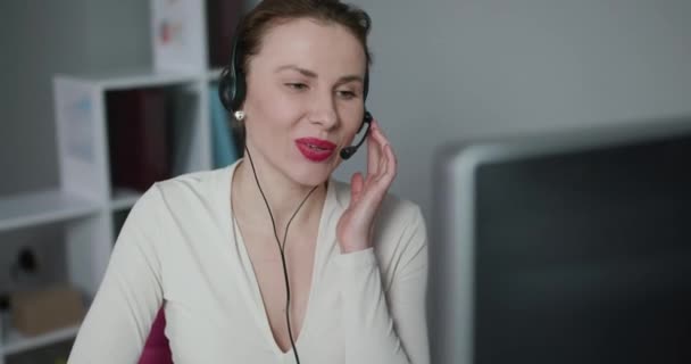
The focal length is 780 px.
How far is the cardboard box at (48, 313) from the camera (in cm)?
243.0
